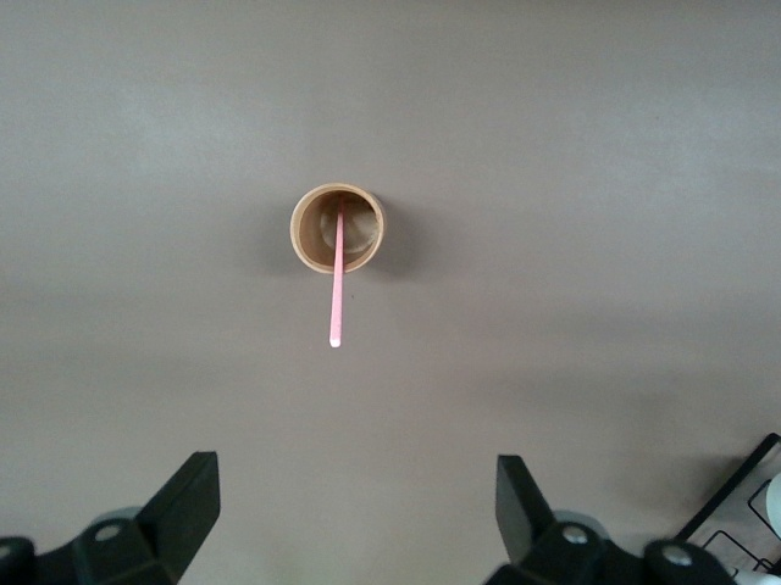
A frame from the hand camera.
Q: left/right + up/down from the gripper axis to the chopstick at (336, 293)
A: Left by 33 millimeters and up by 36 millimeters
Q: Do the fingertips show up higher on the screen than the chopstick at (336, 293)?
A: No
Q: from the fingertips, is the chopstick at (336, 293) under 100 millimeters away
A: No
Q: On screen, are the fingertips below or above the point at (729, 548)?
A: Above
